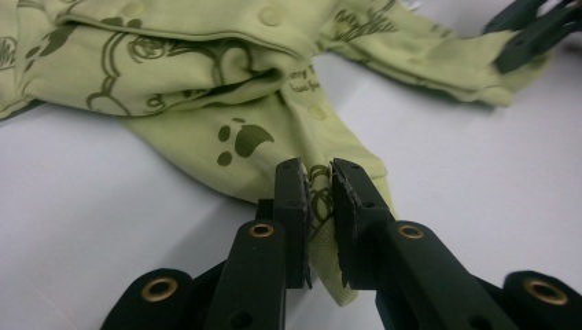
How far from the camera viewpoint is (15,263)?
0.107 meters

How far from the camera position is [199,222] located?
12.5 cm

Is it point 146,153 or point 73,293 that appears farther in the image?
point 146,153

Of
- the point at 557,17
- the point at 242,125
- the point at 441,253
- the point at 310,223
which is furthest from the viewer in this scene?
the point at 557,17

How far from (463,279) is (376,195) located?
3.0 centimetres

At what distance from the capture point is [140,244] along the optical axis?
11.7 centimetres

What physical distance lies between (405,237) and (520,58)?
0.574 ft

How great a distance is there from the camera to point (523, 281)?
0.057 m

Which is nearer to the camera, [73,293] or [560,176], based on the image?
[73,293]

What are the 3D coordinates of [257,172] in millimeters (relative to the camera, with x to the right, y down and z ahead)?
(-12, 3, 112)

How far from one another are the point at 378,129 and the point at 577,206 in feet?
0.382

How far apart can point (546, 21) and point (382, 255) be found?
18.9 centimetres

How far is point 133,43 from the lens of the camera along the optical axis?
0.416 ft

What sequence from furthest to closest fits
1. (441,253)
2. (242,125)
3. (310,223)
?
(242,125), (310,223), (441,253)

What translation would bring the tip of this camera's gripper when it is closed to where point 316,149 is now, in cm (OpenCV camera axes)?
(0.0, -1.3, 0.4)

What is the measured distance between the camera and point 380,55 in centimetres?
18.5

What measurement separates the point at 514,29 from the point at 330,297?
0.642 ft

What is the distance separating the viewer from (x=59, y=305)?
10.2cm

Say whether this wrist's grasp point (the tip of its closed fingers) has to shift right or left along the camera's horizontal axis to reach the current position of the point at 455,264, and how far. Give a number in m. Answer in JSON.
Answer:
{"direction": "right", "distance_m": 0.022}

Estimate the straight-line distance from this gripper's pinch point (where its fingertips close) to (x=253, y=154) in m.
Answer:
0.027

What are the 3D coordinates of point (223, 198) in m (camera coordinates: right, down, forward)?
(-0.026, 0.013, 0.116)

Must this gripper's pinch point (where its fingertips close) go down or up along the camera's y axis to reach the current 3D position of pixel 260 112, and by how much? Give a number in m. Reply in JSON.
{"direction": "up", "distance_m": 0.031}

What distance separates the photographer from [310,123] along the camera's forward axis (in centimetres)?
13.6

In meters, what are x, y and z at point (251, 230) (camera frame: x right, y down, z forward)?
(-0.009, 0.016, 0.071)

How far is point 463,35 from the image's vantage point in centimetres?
23.2

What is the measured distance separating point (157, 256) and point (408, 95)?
0.540 ft

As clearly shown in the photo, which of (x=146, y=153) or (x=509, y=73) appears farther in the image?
(x=509, y=73)
